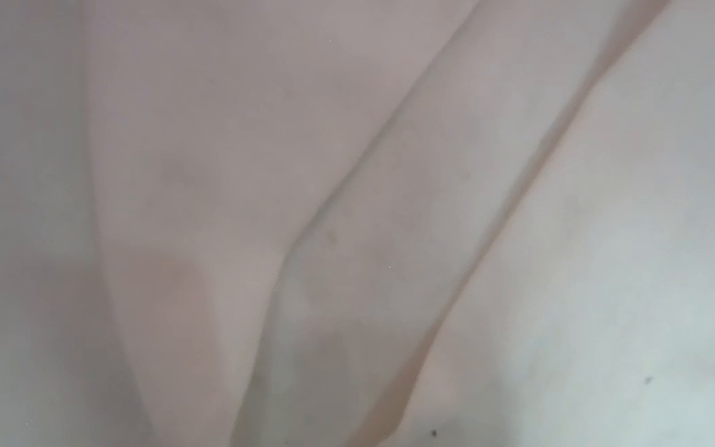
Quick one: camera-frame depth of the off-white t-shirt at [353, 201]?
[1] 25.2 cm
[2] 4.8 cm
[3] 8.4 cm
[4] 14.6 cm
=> 3
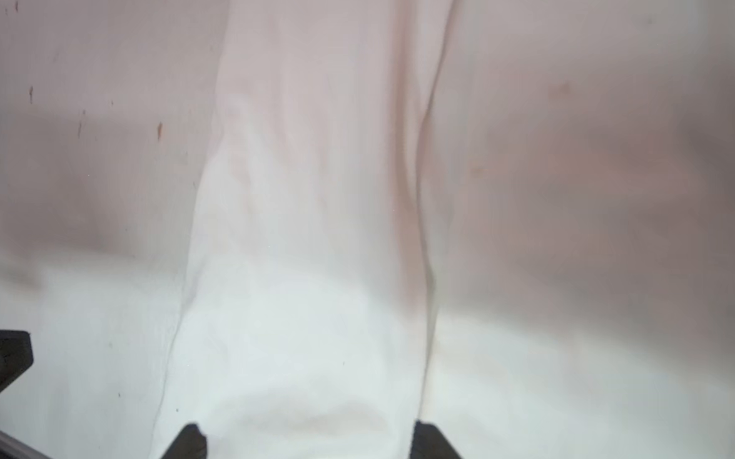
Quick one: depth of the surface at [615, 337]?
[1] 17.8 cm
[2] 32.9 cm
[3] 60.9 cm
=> 1
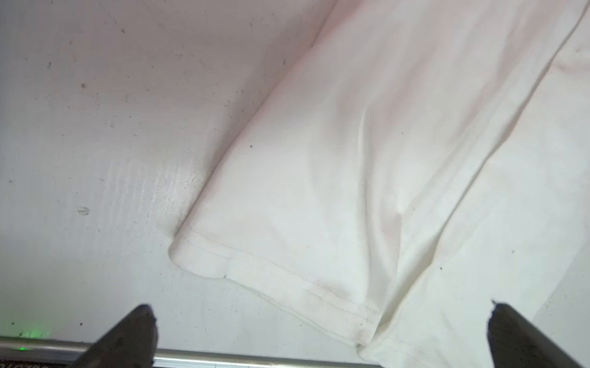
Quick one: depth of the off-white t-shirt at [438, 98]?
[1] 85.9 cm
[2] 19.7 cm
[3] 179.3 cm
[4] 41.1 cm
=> 2
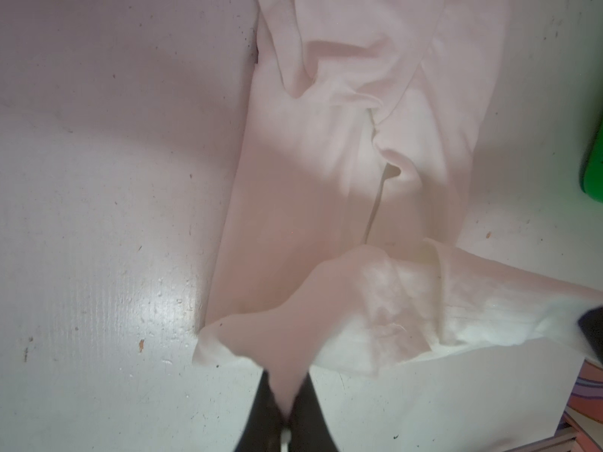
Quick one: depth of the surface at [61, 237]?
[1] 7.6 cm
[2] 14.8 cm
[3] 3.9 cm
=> 2
